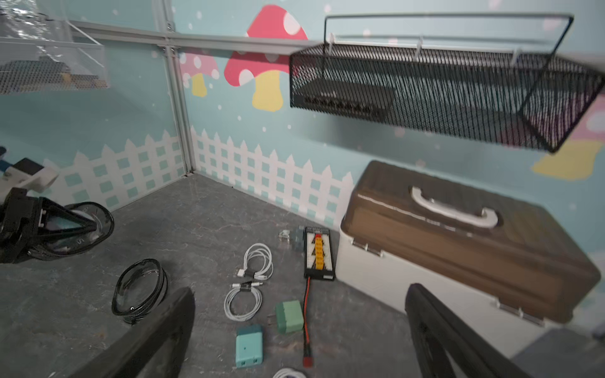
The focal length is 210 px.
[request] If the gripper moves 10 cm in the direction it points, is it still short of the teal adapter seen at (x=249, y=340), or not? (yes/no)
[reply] Yes
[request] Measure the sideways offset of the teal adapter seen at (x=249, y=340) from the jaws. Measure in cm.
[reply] Left: 8 cm
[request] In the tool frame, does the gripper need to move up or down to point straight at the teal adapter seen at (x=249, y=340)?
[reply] Down
